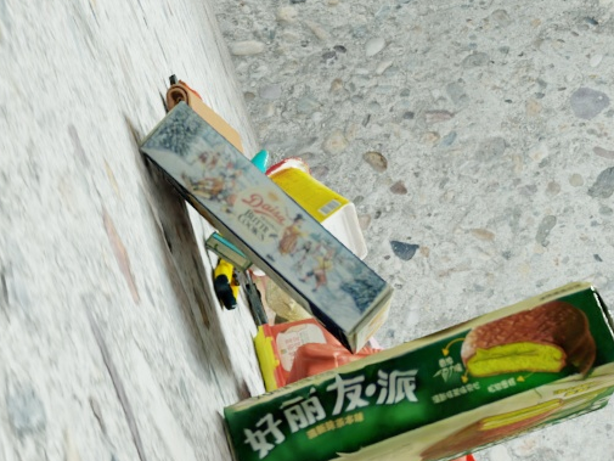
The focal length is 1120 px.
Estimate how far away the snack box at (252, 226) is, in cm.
77.5
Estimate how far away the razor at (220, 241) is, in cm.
94.2
